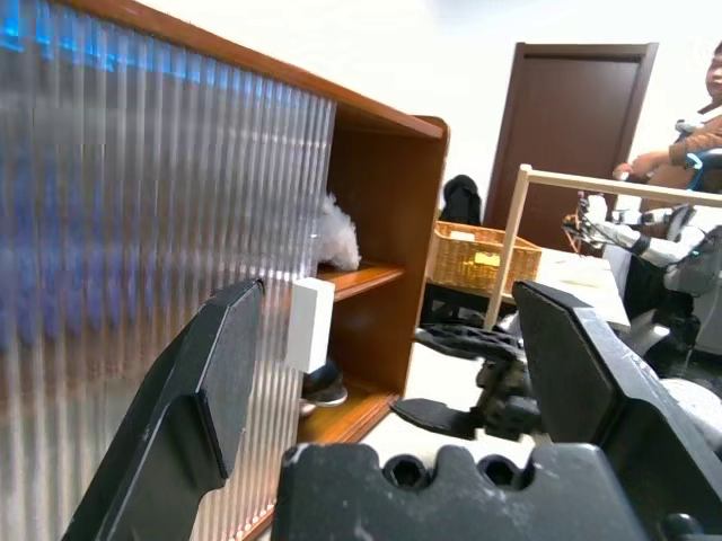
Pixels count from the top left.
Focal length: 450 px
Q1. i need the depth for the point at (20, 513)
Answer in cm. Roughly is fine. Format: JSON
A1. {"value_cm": 19}

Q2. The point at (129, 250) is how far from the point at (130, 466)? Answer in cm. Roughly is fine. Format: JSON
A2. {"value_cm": 16}

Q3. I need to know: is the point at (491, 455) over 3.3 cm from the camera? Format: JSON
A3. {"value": true}

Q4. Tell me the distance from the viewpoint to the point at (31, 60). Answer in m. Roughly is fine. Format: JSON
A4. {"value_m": 0.15}

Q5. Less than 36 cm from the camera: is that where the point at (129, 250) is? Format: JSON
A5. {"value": true}

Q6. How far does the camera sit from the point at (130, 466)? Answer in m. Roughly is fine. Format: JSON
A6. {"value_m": 0.06}

